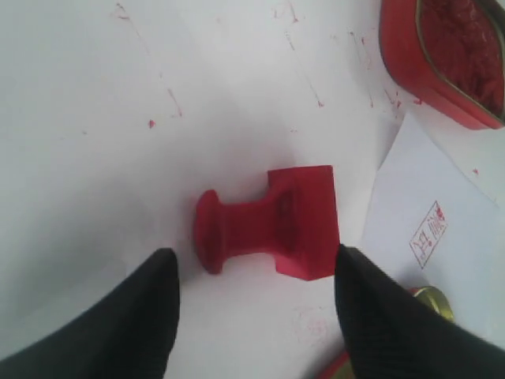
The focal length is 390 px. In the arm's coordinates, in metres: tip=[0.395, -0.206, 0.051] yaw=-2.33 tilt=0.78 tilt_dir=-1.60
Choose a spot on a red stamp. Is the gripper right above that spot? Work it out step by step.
Red stamp: at (272, 225)
Where the gripper would land: (210, 267)
Offset right in the picture ≈ 0.024 m
Offset up in the picture ≈ 0.016 m
Picture right, in the arm's axes = (cos(yaw), sin(yaw)) = (cos(-2.33), sin(-2.33)) = (-0.688, -0.725)
Picture up, in the arm's axes = (-sin(yaw), cos(yaw)) = (0.725, -0.688)
Move = offset right × picture right + offset up × picture up = 0.024 × (-0.688, -0.725) + 0.016 × (0.725, -0.688) = (-0.005, -0.028) m
New position = tip + move = (0.395, -0.206) + (-0.005, -0.028) = (0.390, -0.234) m
Length of the move = √((-0.005)² + (-0.028)²) = 0.028 m
Lined up (within 0.02 m)? 0.028 ≥ 0.02, so no
